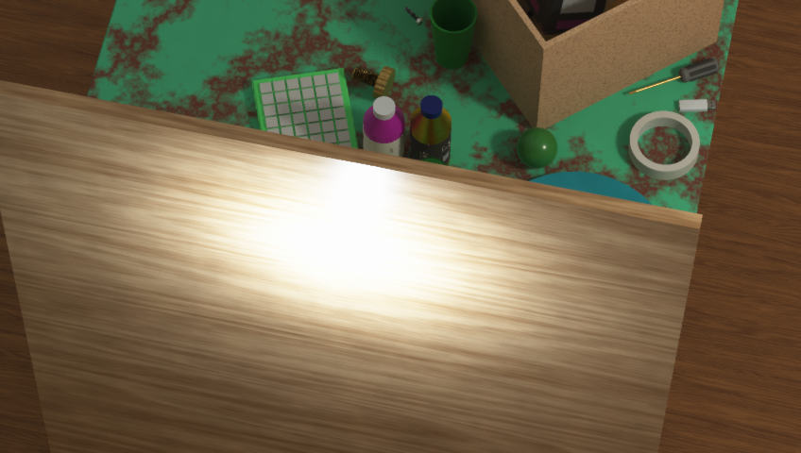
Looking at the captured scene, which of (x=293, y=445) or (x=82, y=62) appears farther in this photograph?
(x=82, y=62)

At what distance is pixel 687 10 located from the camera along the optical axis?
4.398 m

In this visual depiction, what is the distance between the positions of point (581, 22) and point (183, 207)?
0.697 metres

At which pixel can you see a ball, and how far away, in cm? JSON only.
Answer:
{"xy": [536, 147], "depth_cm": 437.9}

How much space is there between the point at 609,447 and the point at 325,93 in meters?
0.633

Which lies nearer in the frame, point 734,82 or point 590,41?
point 590,41

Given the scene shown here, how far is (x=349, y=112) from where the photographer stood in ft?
14.597

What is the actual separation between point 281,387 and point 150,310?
237 mm

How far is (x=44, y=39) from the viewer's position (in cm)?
550.2

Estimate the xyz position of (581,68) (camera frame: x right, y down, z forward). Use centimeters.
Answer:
(24.7, -21.6, 436.5)

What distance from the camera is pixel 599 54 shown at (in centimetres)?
436.0

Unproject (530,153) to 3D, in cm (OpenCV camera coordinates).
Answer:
(17.8, -10.0, 438.3)

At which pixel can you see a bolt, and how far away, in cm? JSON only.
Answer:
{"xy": [376, 80], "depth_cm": 445.5}

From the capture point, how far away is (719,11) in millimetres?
4454

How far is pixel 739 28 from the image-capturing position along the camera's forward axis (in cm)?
552.5

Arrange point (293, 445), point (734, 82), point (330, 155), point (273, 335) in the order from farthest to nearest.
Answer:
point (734, 82)
point (293, 445)
point (273, 335)
point (330, 155)

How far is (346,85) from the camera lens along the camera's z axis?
4.472 meters

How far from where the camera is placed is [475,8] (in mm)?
4418

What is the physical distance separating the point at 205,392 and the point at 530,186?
2.760 ft
